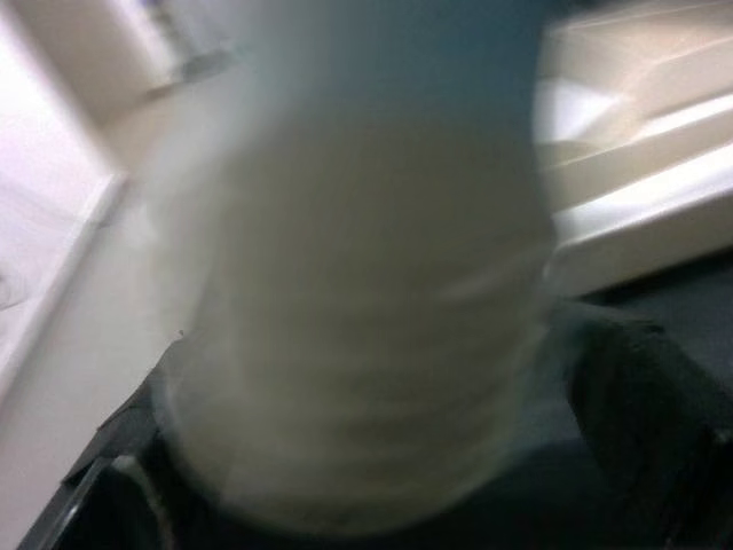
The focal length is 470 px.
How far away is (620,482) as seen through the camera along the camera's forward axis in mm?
74

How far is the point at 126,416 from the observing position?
7.1 cm

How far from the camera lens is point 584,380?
83mm

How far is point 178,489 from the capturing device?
2.75 inches

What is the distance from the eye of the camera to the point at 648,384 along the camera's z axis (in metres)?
0.070

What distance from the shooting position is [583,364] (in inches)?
3.31

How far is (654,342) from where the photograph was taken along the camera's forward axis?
74mm

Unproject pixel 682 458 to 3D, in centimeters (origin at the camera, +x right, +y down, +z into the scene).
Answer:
(4.3, 2.6, 6.3)

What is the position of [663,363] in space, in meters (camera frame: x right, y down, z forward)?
(0.045, 0.014, 0.070)

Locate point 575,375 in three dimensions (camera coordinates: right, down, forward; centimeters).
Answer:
(3.9, 1.9, 8.6)

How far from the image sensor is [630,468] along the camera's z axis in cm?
7.2

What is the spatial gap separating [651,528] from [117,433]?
0.261 feet

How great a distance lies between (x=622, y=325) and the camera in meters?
0.077
